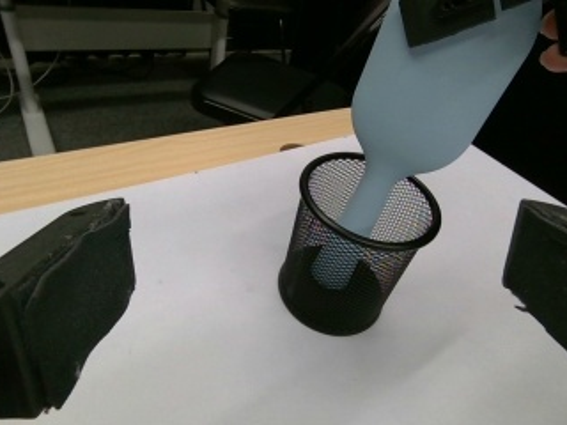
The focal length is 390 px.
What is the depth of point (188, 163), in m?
0.422
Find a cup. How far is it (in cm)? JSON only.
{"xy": [358, 257], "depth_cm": 22.0}
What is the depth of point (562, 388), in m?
0.280
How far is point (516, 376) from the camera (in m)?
0.280
